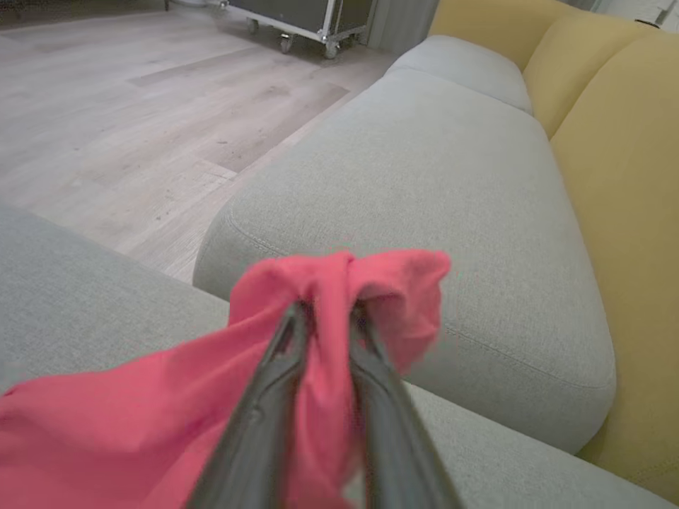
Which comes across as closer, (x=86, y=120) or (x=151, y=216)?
(x=151, y=216)

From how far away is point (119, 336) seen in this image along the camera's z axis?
0.784 feet

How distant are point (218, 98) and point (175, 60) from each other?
1.509ft

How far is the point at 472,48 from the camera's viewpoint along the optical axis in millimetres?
1927

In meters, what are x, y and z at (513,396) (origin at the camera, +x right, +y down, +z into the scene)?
(0.201, 0.164, 0.397)

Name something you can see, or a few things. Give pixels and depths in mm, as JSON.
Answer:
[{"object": "wood floor", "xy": [80, 107], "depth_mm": 1207}]

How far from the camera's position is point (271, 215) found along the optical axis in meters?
0.444

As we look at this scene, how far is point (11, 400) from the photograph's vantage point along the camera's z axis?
0.160 m

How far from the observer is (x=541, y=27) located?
2007 mm

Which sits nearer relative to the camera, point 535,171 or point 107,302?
point 107,302

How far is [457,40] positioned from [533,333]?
83.60 inches

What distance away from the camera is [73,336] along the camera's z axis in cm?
22.7

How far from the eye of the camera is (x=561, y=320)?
43.3 cm

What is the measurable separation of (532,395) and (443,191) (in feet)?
1.040

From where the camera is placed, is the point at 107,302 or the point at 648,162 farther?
the point at 648,162

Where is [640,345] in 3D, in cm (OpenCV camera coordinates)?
(38.9, 11.7, 45.0)

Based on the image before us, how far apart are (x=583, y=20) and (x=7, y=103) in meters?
2.159

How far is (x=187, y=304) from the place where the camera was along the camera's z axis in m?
0.292
